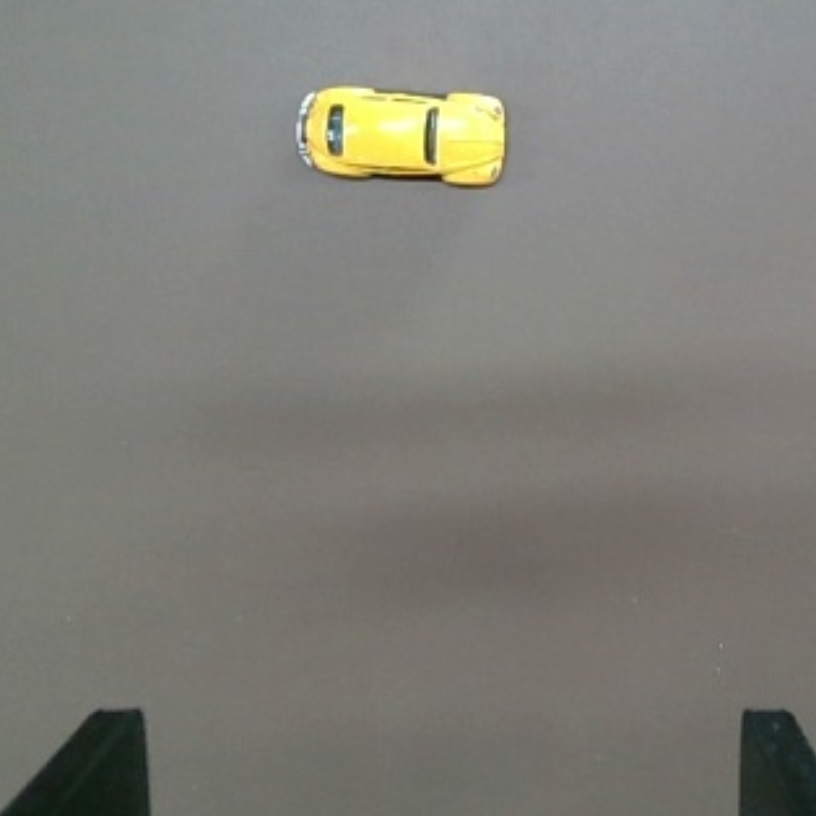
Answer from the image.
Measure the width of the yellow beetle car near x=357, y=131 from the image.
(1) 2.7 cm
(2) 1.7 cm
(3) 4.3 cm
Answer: (3)
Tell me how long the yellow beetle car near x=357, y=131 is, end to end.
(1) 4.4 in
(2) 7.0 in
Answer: (1)
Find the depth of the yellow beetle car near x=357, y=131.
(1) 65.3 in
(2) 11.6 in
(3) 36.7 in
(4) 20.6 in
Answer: (4)
